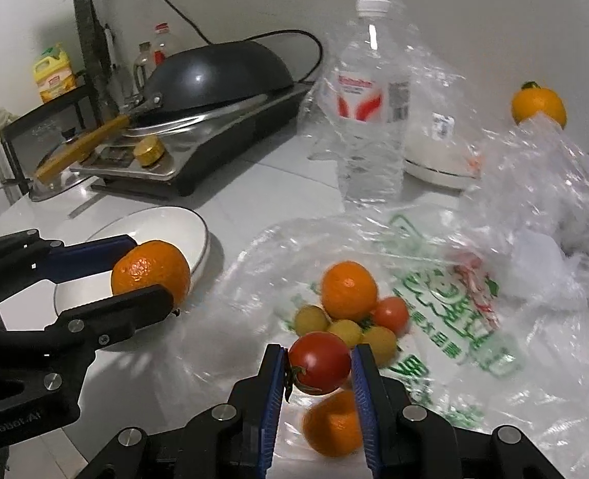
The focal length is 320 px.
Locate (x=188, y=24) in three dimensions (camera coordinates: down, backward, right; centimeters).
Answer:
(-59.1, -68.5, -29.7)

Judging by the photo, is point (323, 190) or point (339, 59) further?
point (323, 190)

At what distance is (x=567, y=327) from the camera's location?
168 mm

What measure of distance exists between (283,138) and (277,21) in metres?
0.308

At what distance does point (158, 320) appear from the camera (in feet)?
0.433

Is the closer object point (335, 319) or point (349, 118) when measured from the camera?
point (335, 319)

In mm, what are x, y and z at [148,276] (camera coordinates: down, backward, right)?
(16, -138, -70)

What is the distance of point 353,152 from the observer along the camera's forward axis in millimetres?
297

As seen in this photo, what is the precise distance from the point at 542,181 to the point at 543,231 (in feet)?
0.127

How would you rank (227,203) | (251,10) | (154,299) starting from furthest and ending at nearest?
(251,10) > (227,203) > (154,299)

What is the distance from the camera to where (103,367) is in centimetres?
21.4

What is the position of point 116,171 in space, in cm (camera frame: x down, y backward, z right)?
(-10.2, -39.3, -25.5)

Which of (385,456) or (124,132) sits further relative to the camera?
(124,132)

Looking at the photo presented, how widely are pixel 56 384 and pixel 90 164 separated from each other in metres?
0.490

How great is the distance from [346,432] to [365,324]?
0.093 metres

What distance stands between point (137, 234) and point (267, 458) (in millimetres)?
328

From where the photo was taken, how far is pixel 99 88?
2.937 feet

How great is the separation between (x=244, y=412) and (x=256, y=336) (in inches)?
5.82

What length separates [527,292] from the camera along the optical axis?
0.183m

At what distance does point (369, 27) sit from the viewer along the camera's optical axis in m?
0.233

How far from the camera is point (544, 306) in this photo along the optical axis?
17.6 cm

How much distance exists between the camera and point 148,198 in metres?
0.439

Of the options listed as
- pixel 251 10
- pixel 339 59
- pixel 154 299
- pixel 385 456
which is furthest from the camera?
pixel 251 10
